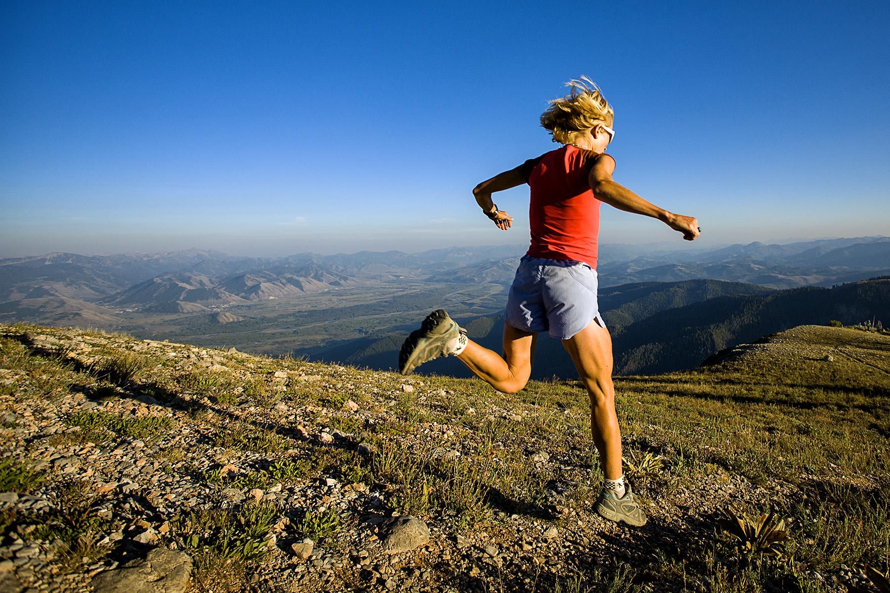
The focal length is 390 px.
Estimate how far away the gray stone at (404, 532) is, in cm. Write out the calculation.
Opposite edges: (386, 535), (429, 535)
True size ≈ 29.1 cm
Size in the image = 429 - 386 = 43 px
Depth = focal length * true size / size in the image = 390 * 29.1 / 43 = 263.9 cm
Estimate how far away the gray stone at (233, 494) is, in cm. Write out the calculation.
Opposite edges: (221, 491), (245, 498)
True size ≈ 18.5 cm
Size in the image = sqrt((245 - 221)^2 + (498 - 491)^2) = 25 px
Depth = focal length * true size / size in the image = 390 * 18.5 / 25 = 288.6 cm
